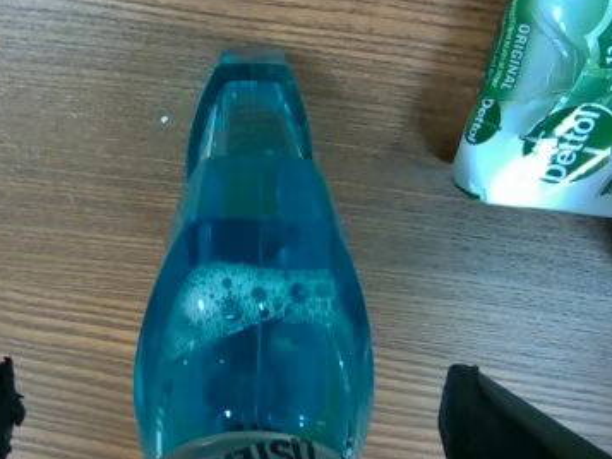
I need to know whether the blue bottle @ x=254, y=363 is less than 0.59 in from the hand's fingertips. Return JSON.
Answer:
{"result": false}
